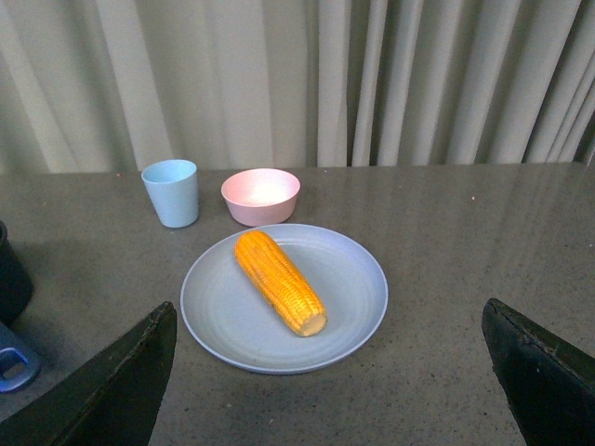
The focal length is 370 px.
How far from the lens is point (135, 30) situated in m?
0.576

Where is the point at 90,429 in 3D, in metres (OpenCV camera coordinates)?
(-0.036, 0.035, 0.064)

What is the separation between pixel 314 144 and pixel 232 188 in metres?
0.219

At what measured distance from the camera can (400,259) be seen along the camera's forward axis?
19.05 inches

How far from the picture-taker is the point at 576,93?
0.636 m

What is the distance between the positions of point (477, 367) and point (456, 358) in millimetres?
20

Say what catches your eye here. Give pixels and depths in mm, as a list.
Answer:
- plate (353, 296): 419 mm

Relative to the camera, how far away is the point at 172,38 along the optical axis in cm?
61.4

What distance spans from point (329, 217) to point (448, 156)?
345mm

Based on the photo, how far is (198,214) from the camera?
577 millimetres

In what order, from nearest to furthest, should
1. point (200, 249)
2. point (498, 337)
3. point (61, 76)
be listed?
point (498, 337) < point (200, 249) < point (61, 76)

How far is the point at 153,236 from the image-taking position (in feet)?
1.756

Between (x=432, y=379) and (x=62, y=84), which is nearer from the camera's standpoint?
(x=432, y=379)

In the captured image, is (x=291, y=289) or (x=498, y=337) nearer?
(x=498, y=337)

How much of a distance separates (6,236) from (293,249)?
0.323 m

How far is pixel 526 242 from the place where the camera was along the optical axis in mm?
517

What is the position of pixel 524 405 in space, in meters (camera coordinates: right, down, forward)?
(0.052, 0.041, 0.084)

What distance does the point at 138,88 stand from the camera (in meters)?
0.630
